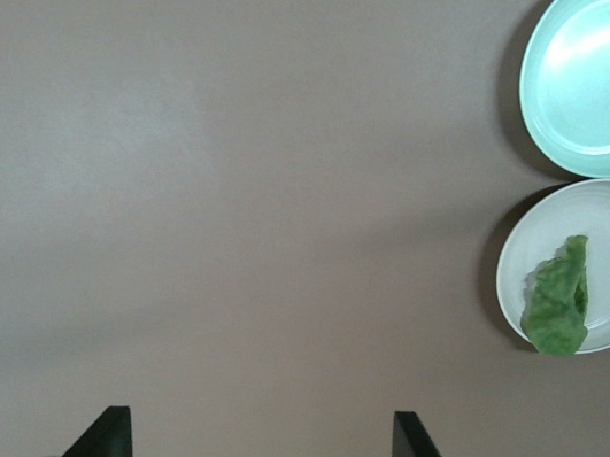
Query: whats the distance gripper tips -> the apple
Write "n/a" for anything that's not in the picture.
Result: n/a
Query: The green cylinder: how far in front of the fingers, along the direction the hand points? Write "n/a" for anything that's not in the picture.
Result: n/a
